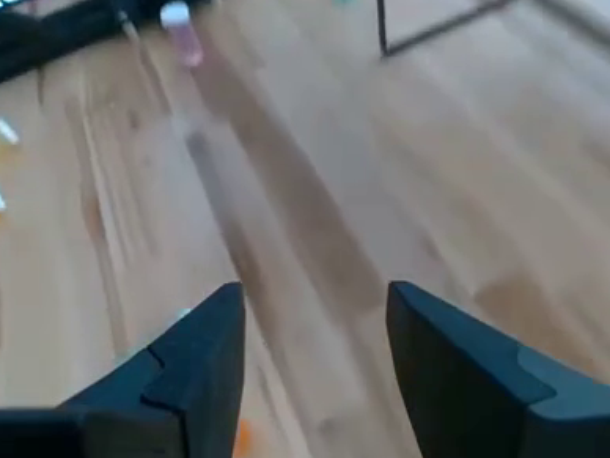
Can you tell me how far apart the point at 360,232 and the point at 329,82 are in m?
0.17

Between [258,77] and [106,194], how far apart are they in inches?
7.14

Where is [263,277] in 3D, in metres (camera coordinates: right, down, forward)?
(-0.030, 0.034, 0.360)

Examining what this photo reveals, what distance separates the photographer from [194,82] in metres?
0.50

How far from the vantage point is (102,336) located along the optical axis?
354 mm

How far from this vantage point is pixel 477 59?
1.472 ft

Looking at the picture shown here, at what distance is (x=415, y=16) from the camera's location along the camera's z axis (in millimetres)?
498

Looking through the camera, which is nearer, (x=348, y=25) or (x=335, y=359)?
(x=335, y=359)

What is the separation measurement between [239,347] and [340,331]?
24.2cm

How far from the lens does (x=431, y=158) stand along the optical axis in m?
0.40

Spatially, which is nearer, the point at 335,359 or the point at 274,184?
the point at 335,359

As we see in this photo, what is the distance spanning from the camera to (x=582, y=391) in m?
0.06

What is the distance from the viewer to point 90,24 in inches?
22.40

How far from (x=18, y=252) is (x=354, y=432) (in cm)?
31.0

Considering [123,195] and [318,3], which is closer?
[123,195]

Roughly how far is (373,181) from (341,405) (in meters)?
0.17

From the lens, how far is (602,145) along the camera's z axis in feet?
1.23

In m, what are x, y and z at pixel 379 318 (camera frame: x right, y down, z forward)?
(0.047, 0.057, 0.329)

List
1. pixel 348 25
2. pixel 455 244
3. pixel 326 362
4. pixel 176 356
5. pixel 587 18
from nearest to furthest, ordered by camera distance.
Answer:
pixel 176 356
pixel 326 362
pixel 455 244
pixel 587 18
pixel 348 25

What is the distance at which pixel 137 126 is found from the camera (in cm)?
47.7

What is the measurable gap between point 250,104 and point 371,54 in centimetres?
12.4

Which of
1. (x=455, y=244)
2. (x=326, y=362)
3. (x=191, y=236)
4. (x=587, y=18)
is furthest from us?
(x=587, y=18)

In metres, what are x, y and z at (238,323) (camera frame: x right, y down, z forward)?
(-0.012, 0.016, 0.088)
